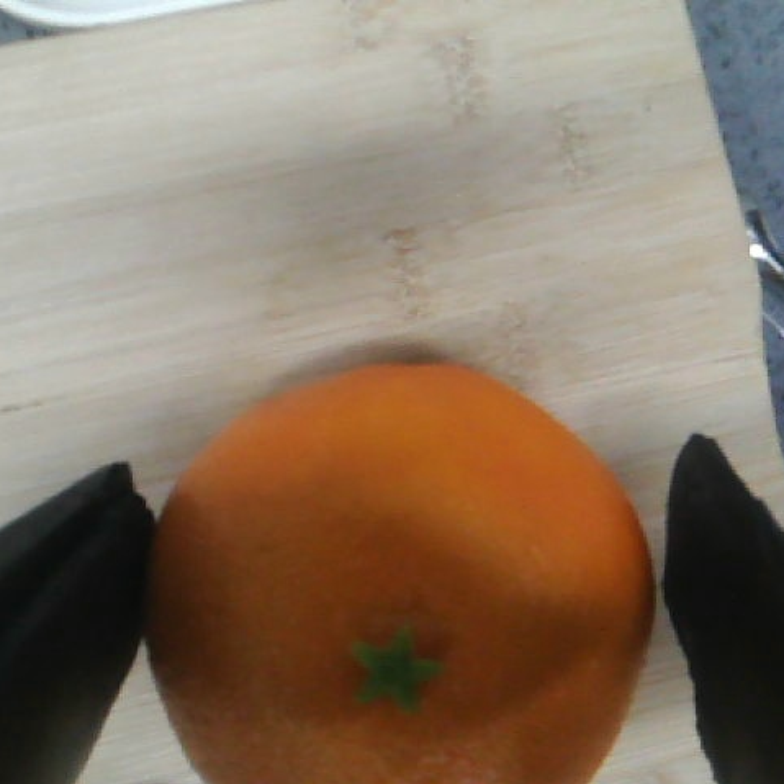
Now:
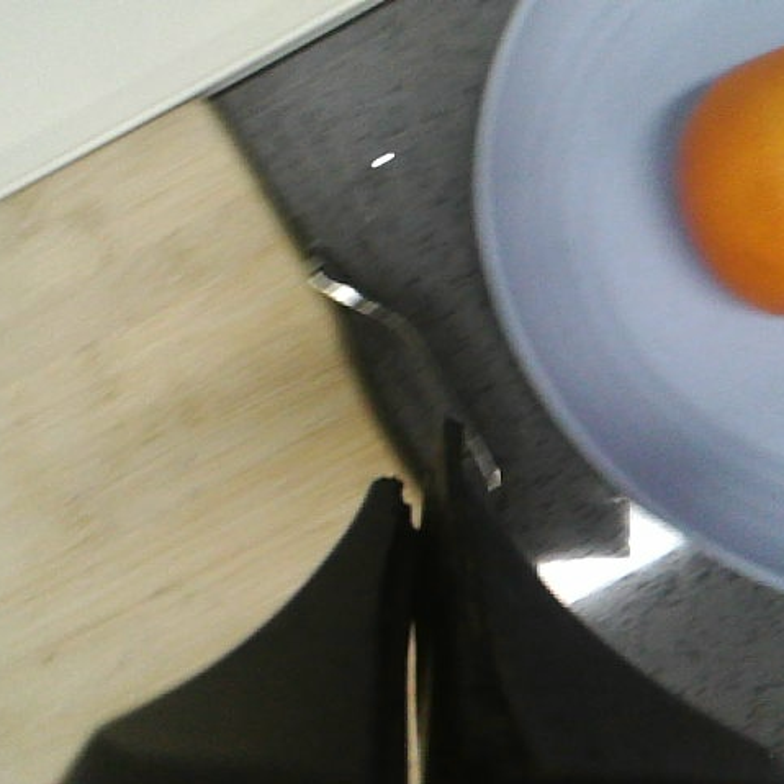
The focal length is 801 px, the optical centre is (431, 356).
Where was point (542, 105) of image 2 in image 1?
out of view
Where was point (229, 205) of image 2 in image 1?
[667, 87]
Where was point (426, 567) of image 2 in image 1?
on the gripper
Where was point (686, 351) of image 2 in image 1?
out of view
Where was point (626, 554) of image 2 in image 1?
out of view
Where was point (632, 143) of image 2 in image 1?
out of view
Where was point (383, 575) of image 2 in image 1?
on the gripper
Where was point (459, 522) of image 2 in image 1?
on the gripper
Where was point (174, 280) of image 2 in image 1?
[563, 169]
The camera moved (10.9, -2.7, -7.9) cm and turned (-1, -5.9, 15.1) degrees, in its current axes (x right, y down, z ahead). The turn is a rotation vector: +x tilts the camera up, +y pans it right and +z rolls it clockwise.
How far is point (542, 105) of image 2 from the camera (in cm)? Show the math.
Same point in image 1: out of view, so can't triangulate
Depth: about 23.4 cm
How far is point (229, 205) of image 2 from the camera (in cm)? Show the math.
Same point in image 1: (667, 87)
Lens distortion: small
Corrected for the turn = (667, 87) rotated by (1, 5.9, -15.1) degrees = (676, -3)
Parallax in x = 676 - 229 = 447 px
Pixels from centre = 676 - 431 = 245 px
Depth = (focal length * move right - pixels from centre * move ahead) / parallax = (801 * 10.9 - 245 * (-7.9)) / 447 = (8730.9 - (-1935.5)) / 447 = 10666.4 / 447 = 23.9 cm
